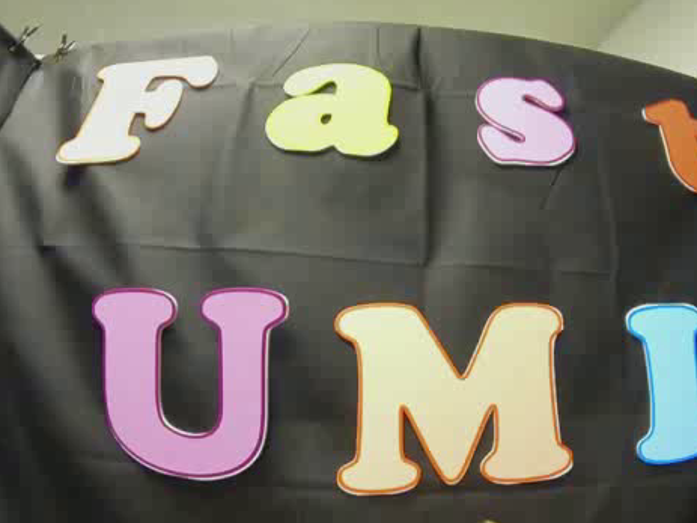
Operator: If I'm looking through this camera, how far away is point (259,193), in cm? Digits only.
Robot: 73.2
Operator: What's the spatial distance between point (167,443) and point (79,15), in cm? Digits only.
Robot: 210.5
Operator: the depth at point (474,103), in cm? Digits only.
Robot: 78.4
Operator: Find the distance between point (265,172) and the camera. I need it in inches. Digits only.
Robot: 29.3
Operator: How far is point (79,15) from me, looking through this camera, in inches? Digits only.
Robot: 64.9
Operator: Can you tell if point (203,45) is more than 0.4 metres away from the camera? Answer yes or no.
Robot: yes
